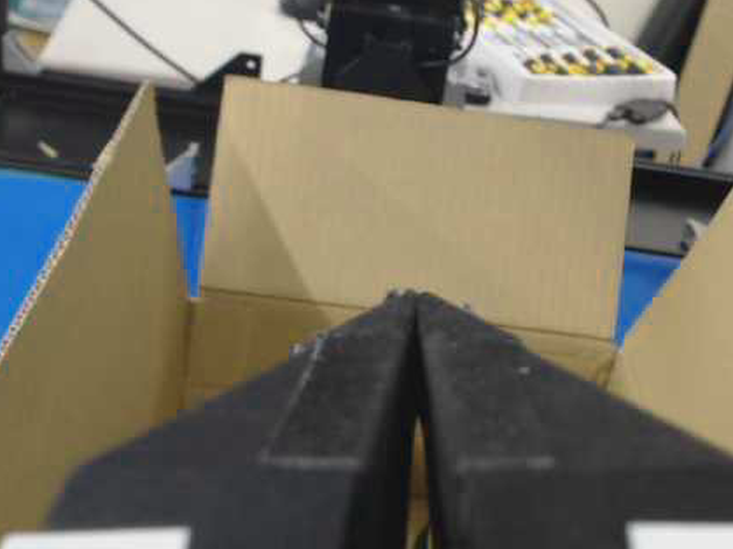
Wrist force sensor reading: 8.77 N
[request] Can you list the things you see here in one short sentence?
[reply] I see an open cardboard box, dark gripper fingers, a blue surface, a dark rail, some cables and a white device with yellow and black parts.
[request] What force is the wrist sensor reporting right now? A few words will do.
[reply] It reads 8.77 N.
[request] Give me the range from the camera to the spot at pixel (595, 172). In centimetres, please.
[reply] About 47.4 cm.
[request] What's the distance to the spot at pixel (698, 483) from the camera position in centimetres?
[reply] About 9.0 cm.
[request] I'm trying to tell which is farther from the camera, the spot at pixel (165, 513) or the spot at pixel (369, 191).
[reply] The spot at pixel (369, 191).
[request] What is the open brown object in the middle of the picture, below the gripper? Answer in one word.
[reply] Box
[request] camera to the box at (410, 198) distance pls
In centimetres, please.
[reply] About 48.2 cm.
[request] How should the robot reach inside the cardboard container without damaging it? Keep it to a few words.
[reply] Lower straight in, avoiding the flaps.
